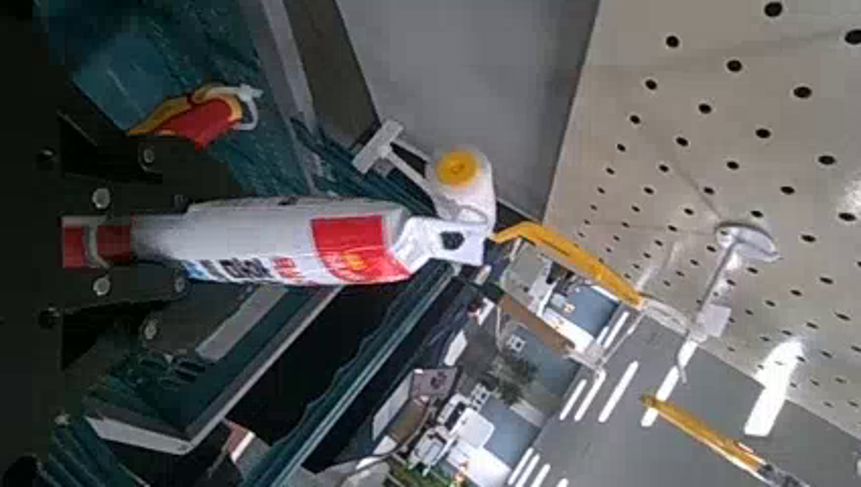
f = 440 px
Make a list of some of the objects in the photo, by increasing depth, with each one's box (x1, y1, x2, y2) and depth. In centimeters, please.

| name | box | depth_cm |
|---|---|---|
| white pegboard | [546, 0, 861, 436] | 23.5 |
| red and yellow pliers | [128, 83, 262, 148] | 26.9 |
| yellow handled tool | [491, 221, 644, 308] | 29.4 |
| yellow handled tool | [642, 396, 808, 487] | 37.4 |

